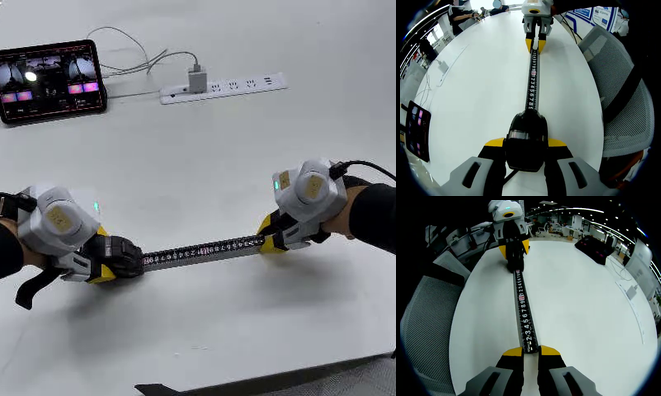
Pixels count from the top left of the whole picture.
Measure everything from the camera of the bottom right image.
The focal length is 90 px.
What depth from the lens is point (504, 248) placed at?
0.684 feet

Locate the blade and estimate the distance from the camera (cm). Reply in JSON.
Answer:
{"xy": [523, 314], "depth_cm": 14.9}

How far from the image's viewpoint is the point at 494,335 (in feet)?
0.44

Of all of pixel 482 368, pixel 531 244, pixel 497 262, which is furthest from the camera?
pixel 531 244

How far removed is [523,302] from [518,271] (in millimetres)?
107

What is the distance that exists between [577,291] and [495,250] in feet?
1.52

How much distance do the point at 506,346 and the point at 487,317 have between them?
0.235 ft

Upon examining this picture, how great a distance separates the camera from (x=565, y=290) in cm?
18.3

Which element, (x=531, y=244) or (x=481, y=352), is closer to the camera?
(x=481, y=352)

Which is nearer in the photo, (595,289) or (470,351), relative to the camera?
(470,351)

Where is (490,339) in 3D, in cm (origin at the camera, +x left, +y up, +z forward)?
(7.0, -6.2, 12.9)

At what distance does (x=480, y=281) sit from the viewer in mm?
226

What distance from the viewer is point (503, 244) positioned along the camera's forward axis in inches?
8.14

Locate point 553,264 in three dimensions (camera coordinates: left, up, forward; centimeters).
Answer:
(-6.8, 12.4, 24.4)

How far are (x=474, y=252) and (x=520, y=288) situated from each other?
1.16 meters

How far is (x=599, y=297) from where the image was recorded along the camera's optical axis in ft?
0.55

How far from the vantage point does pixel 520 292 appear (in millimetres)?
179

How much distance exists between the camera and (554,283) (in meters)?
0.20
